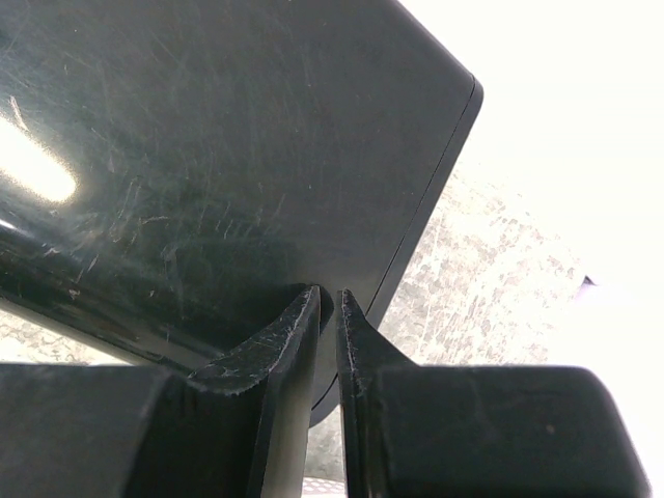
(1) How far from the camera would you say pixel (153, 266) is in metres?
Solution: 0.130 m
(2) Range to pixel (40, 147) in metres?
Solution: 0.117 m
(3) Based on this photo, what's the distance between pixel (210, 172) and pixel (40, 147) in metres?
Solution: 0.048 m
(4) At what distance from the camera does pixel (312, 315) appear in metres?
Solution: 0.131 m
(5) Between pixel (272, 168) and pixel (94, 284), which is at greater depth?
Solution: Pixel (272, 168)
(6) the depth at pixel (210, 172) in metres?
Solution: 0.138 m
(7) Please report the distance between the lens and pixel (196, 336). [metres]
Solution: 0.140 m
